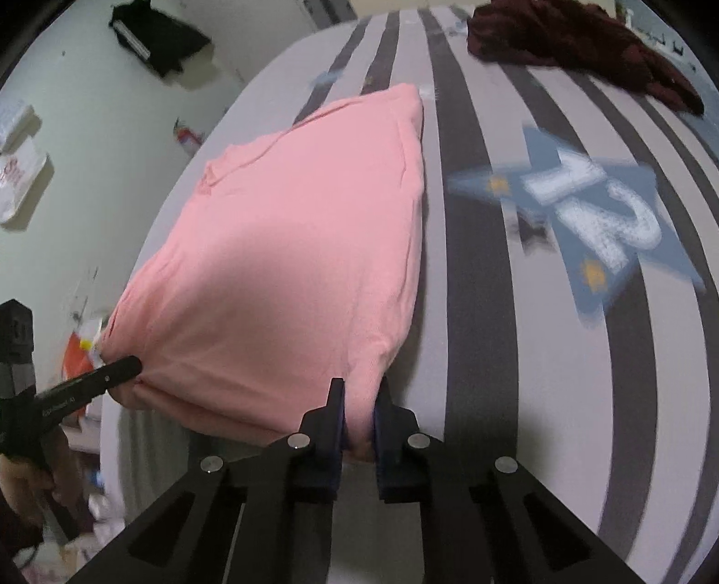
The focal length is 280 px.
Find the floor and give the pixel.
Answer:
(77, 157)

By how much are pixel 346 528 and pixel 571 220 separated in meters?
0.23

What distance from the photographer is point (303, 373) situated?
0.15m

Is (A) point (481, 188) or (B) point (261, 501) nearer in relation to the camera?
(B) point (261, 501)

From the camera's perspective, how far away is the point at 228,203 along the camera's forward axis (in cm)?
25.6

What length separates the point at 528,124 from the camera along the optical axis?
185 mm

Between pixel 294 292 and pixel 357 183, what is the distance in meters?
0.09

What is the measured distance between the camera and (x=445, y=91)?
24.2 centimetres

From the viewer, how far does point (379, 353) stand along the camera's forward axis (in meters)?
0.11

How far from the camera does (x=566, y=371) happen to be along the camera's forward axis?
0.11m

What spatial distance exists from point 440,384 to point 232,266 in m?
0.17

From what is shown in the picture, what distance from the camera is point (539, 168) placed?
0.534 ft

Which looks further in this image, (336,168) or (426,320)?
(336,168)

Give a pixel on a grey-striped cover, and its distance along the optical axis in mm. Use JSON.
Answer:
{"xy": [519, 362], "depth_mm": 121}

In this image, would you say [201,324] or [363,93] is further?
[363,93]

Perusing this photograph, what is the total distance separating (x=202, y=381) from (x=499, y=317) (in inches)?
7.17

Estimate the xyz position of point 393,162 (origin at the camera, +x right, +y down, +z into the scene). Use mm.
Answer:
(25, -96, 195)

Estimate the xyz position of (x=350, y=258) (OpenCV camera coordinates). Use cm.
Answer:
(-0.5, -2.0, 16.5)

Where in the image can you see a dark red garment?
(578, 41)

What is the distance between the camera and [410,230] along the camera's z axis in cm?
15.8
